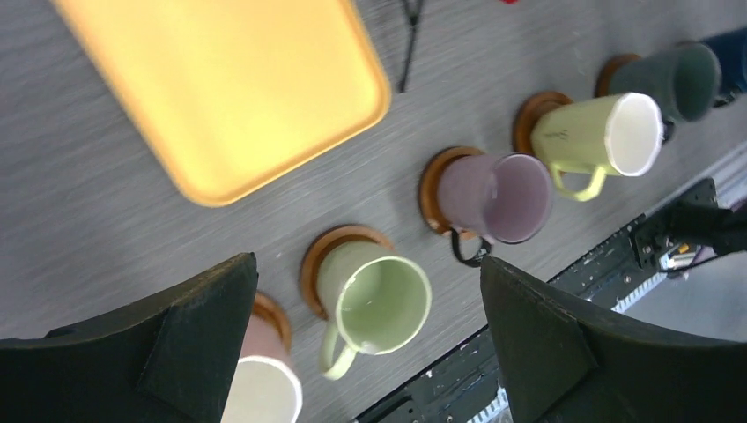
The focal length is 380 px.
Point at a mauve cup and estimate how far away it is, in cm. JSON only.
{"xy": [509, 196], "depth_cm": 41.7}
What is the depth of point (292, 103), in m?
0.37
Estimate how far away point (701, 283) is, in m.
0.66
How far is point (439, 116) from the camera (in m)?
0.43
